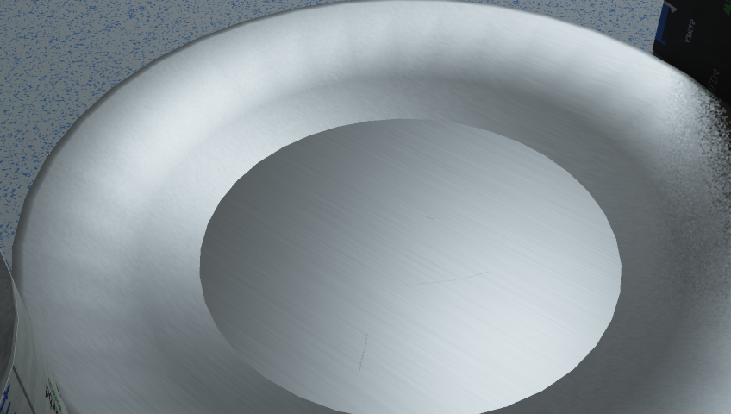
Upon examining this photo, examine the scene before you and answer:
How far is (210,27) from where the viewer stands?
1.154 feet

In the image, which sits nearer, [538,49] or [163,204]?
[163,204]

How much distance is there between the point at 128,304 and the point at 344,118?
4.07 inches

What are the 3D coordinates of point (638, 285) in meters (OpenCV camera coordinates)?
(0.074, 0.021, 0.240)

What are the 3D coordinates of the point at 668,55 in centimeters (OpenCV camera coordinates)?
(11.1, -5.6, 32.7)

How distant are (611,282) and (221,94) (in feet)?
0.450

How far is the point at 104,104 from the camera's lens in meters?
0.273

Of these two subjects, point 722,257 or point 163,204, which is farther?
point 163,204

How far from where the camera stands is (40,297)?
21.7 cm

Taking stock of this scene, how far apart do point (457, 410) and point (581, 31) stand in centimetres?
14.8

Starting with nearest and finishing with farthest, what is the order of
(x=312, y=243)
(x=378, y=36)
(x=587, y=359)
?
(x=587, y=359), (x=312, y=243), (x=378, y=36)

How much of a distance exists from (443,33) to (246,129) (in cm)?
7.8

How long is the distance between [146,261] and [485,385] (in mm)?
97

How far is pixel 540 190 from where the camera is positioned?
27.2 cm

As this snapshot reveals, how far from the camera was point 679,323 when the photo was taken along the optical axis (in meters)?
0.224

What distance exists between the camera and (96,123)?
0.879 feet

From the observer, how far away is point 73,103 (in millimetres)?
315

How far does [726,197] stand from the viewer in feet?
0.815

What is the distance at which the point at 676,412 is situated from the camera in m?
0.197

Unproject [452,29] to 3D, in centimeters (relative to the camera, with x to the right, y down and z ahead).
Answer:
(3.0, -6.2, 31.1)

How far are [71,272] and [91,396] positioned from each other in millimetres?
43

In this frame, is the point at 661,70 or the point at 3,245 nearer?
the point at 3,245

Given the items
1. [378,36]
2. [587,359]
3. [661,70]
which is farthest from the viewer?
[378,36]
